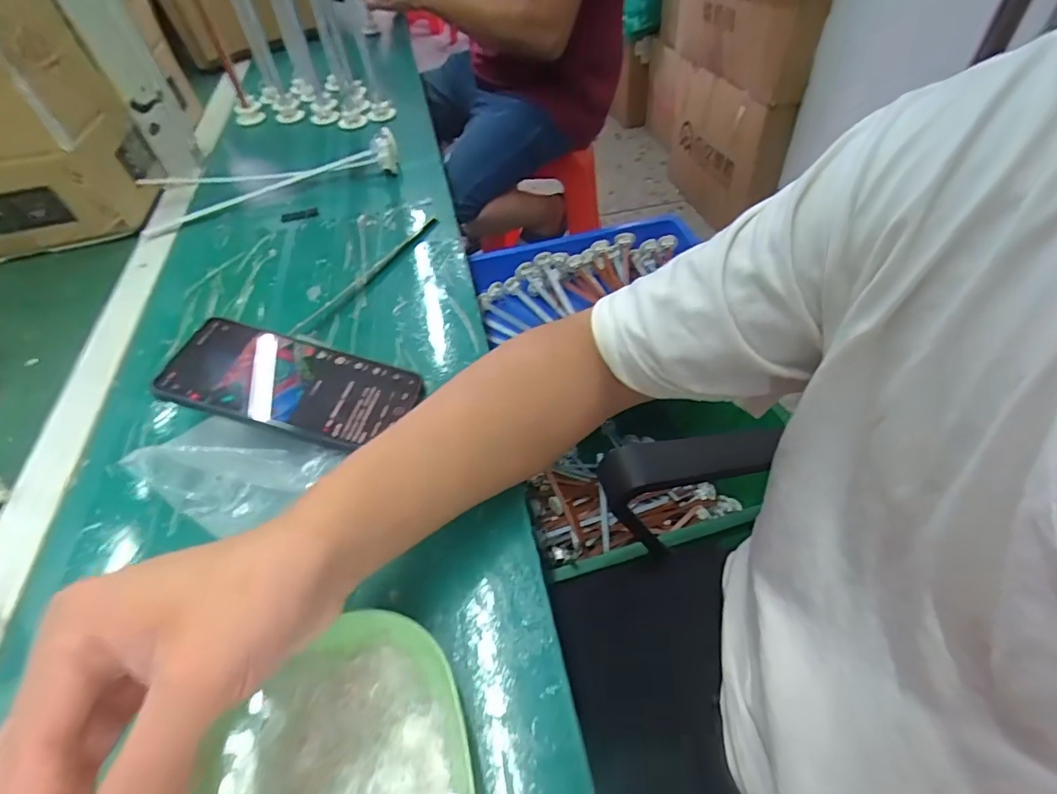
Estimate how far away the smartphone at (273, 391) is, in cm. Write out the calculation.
Edge pixels: (174, 354), (401, 416)
Physical size across the line of sight ≈ 16.6 cm
Size in pixels = √((401 − 174)² + (416 − 354)²) = 235 px
Focal length ≈ 520 px
Distance = focal length × physical size ÷ size in pixels = 520 × 16.6 ÷ 235 = 36.7 cm
